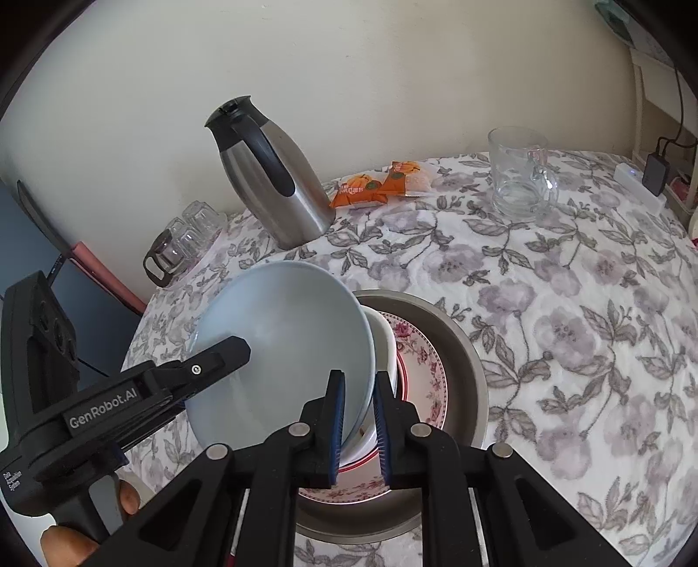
> Depth estimate for the spot at (184, 424), please. Measure in inches. Leave out the unit.
13.0
> Which one is deeper in the image, the spot at (525, 412) or the spot at (292, 201)?
spot at (292, 201)
> Give me the range from the camera to the spot at (227, 442). Measure in inches. Leave out the unit.
4.8
